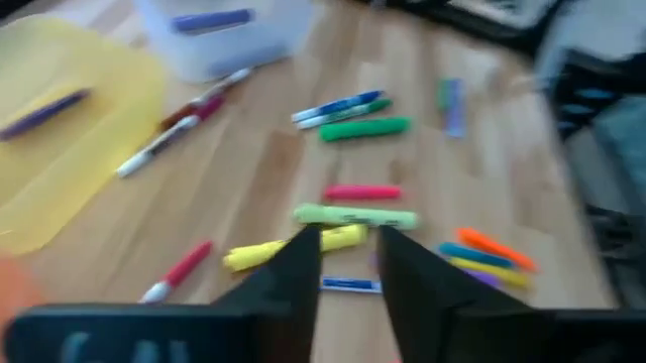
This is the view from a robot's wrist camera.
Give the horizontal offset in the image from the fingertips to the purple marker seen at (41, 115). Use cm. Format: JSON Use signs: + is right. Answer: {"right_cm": -26.9}
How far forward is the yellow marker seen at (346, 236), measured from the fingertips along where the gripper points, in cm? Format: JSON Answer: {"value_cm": 16.4}
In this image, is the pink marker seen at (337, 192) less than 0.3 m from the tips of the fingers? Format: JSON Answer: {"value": true}
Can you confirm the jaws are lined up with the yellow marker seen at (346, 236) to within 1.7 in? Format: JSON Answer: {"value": false}
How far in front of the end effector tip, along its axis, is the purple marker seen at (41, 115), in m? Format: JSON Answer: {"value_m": 0.201}
